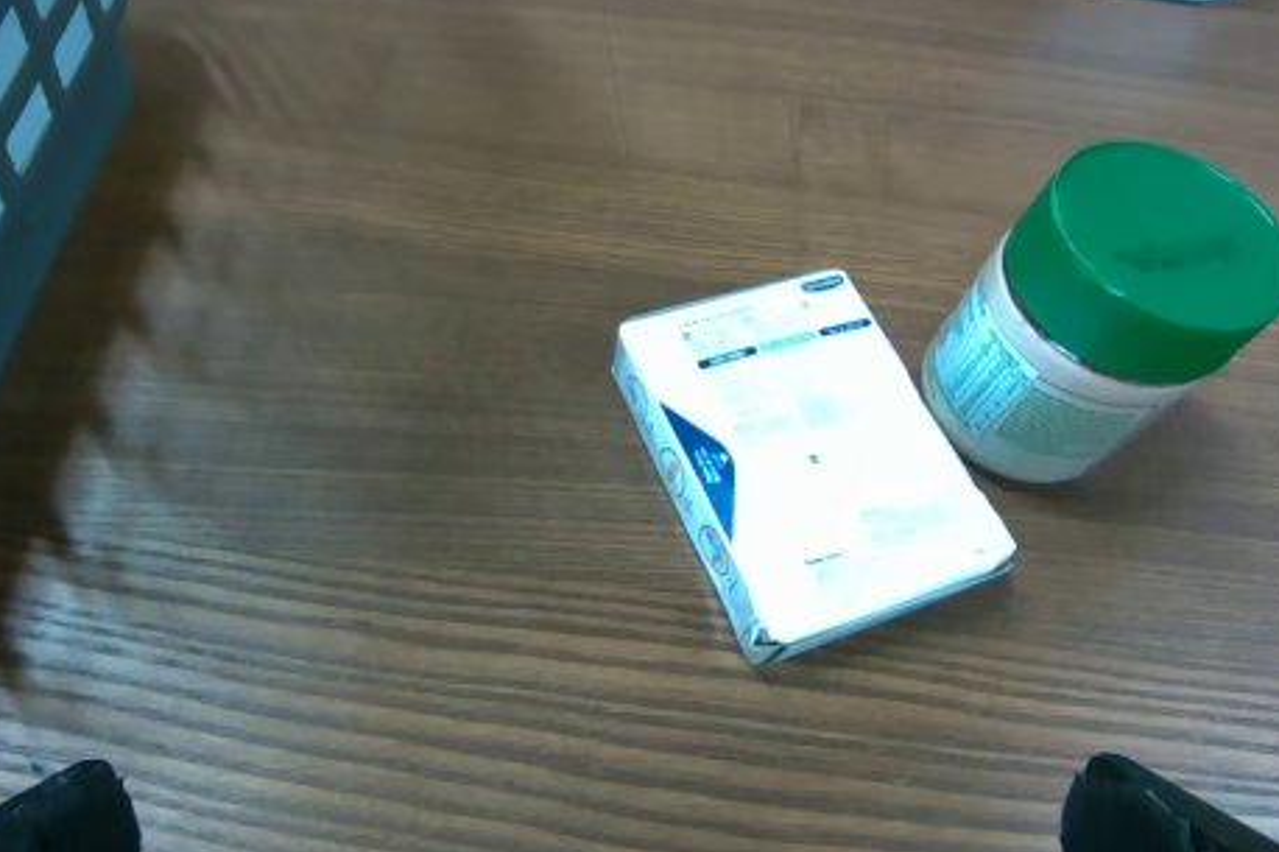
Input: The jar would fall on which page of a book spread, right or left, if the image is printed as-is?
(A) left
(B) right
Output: (B)
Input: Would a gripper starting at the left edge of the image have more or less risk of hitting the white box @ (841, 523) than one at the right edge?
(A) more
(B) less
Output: (B)
